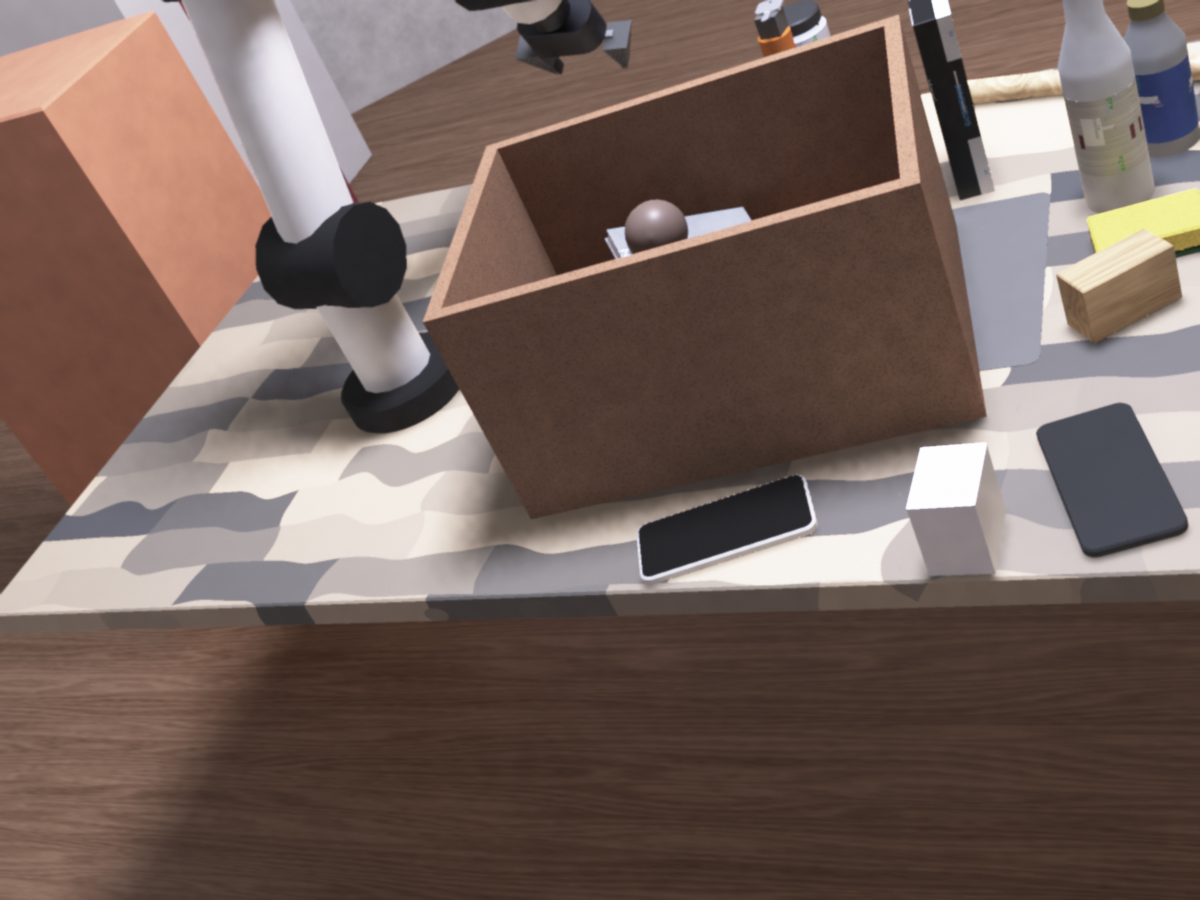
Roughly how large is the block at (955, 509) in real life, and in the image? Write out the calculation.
Physical span: about 9.2 cm
Opposite edges: (953, 445), (958, 574)
Span in the image = sqrt((958 - 953)^2 + (574 - 445)^2) = 129 px
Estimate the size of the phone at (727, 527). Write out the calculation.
Physical span: about 14.5 cm
Opposite edges: (639, 556), (811, 501)
Span in the image = sqrt((811 - 639)^2 + (556 - 501)^2) = 181 px
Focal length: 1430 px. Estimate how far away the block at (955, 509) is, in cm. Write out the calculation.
Distance from the camera = focal length * physical span / span in the image = 1430 * 9.2 / 129 = 102.0 cm
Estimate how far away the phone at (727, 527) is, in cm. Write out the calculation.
Distance from the camera = focal length * physical span / span in the image = 1430 * 14.5 / 181 = 114.6 cm
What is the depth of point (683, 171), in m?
1.354
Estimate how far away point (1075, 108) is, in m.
1.240
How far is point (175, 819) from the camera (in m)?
2.118
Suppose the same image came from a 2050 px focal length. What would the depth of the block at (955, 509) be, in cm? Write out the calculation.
Distance from the camera = focal length * physical span / span in the image = 2050 * 9.2 / 129 = 146.2 cm
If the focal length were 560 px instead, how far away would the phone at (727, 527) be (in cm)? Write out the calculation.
Distance from the camera = focal length * physical span / span in the image = 560 * 14.5 / 181 = 44.9 cm
